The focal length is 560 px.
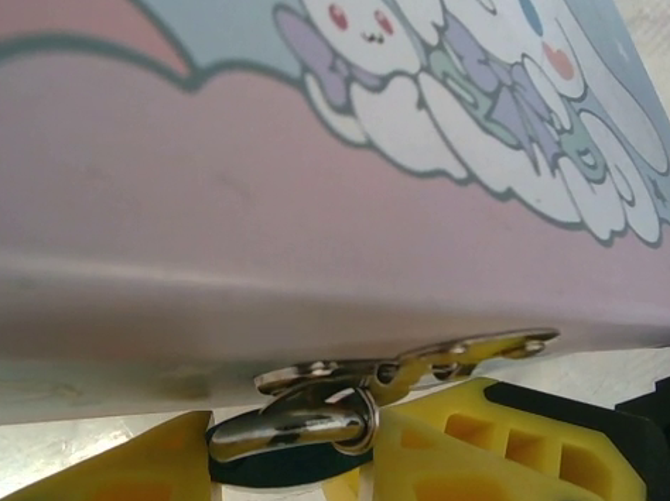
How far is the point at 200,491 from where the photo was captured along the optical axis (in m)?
0.07

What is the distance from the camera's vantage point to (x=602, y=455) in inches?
4.85

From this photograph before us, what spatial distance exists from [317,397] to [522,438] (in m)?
0.07

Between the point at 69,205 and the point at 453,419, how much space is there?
11.4cm

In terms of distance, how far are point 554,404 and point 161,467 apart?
0.09 meters

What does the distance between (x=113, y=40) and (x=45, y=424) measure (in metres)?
0.13

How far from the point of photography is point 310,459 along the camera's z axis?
0.08 m

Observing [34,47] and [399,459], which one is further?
[399,459]

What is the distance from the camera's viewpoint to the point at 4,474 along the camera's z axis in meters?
0.13

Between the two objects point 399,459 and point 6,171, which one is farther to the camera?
point 399,459

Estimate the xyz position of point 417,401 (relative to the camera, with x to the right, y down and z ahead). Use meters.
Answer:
(0.019, 0.035, 0.130)

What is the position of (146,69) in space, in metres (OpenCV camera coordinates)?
(-0.014, -0.013, 0.039)

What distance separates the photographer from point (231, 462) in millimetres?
72

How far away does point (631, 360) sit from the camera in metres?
0.43

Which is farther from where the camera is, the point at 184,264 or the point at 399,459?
the point at 399,459

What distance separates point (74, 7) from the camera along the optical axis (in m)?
0.04

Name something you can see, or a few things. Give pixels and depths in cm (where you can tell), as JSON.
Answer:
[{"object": "cartoon tin", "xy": [269, 150]}, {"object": "padlock", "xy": [293, 432], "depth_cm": 7.0}]

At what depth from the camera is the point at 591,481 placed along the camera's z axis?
0.405 feet
